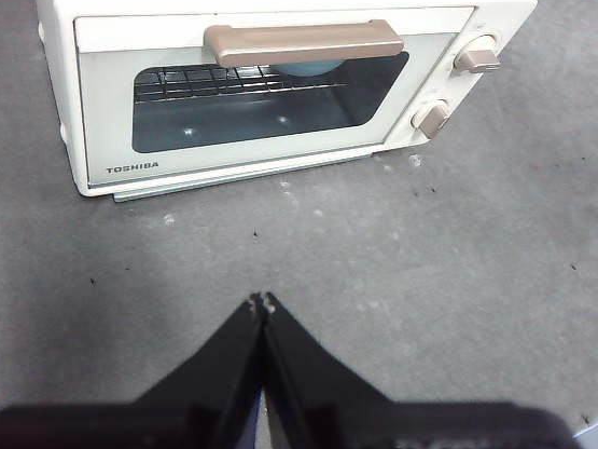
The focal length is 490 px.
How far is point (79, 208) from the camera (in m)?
0.430
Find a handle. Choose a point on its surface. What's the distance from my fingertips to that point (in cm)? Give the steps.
Where the fingertips would meet: at (264, 327), depth ≈ 12.3 cm
Handle: at (303, 44), depth ≈ 30.7 cm
Ahead = object depth - fingertip depth = 30.7 - 12.3 = 18.4 cm
Right of the fingertips ≈ 2.6 cm
Down from the fingertips ≈ -13.3 cm
Total distance = sqrt(ahead^2 + right^2 + down^2) = sqrt(18.4^2 + 2.6^2 + (-13.3)^2) = 22.9 cm
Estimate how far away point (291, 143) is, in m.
0.454
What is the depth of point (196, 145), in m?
0.408
